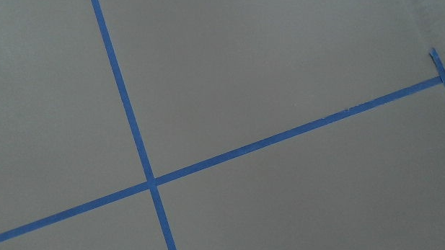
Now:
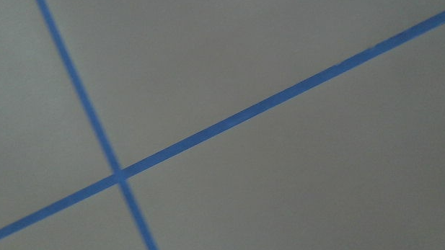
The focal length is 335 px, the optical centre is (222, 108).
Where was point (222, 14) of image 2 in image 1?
[264, 63]
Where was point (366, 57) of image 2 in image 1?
[363, 105]
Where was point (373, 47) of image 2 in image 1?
[368, 98]
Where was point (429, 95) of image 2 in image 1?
[403, 136]
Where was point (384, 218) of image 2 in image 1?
[367, 218]
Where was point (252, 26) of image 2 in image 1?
[285, 74]
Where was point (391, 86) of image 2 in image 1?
[379, 127]
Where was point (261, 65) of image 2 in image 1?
[290, 103]
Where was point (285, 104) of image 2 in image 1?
[305, 132]
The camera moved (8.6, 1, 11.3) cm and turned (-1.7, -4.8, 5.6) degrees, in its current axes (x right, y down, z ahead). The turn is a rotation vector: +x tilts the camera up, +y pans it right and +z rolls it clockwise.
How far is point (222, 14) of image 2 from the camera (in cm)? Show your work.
Match in image 1: (264, 63)
Lens distortion: small
Corrected for the turn = (264, 63) rotated by (1.7, 4.8, -5.6) degrees = (288, 47)
Parallax in x = 288 - 222 = 66 px
Pixels from centre = 288 - 222 = 66 px
Depth = (focal length * move right - pixels from centre * move ahead) / parallax = (335 * 8.6 - 66 * 11.3) / 66 = (2881 - 745.8) / 66 = 2135.2 / 66 = 32.4 cm
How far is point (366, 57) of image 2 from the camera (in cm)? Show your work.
Match in image 1: (363, 105)
Lens distortion: small
Corrected for the turn = (363, 105) rotated by (1.7, 4.8, -5.6) degrees = (396, 79)
Parallax in x = 396 - 366 = 30 px
Pixels from centre = 396 - 222 = 174 px
Depth = (focal length * move right - pixels from centre * move ahead) / parallax = (335 * 8.6 - 174 * 11.3) / 30 = (2881 - 1966.2) / 30 = 914.8 / 30 = 30.5 cm
